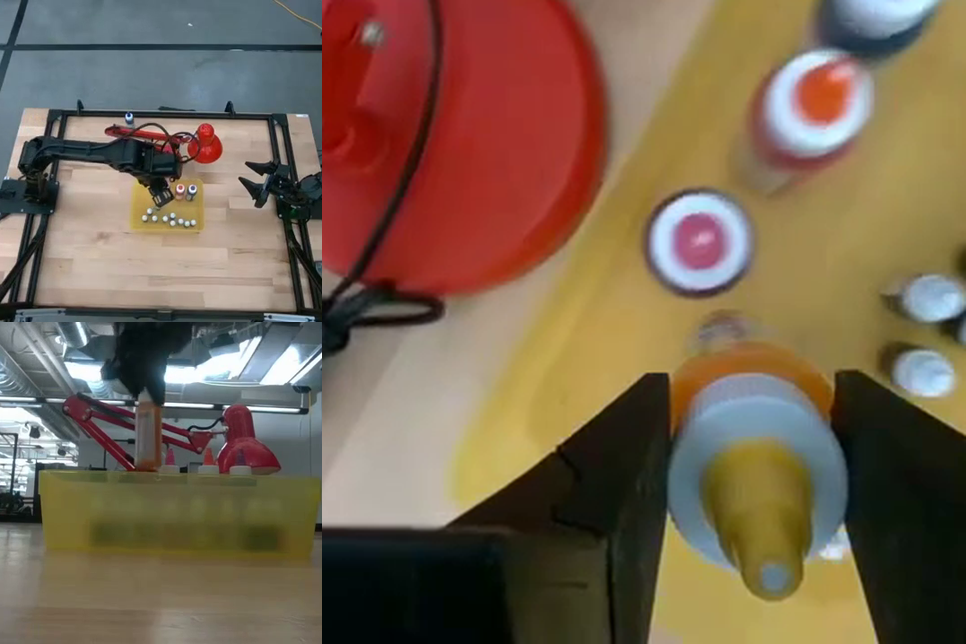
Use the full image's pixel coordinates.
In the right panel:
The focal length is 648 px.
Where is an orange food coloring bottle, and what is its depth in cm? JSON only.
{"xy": [755, 461], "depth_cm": 8.5}
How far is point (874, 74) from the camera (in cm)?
27.6
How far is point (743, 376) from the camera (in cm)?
9.8
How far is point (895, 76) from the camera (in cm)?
27.6
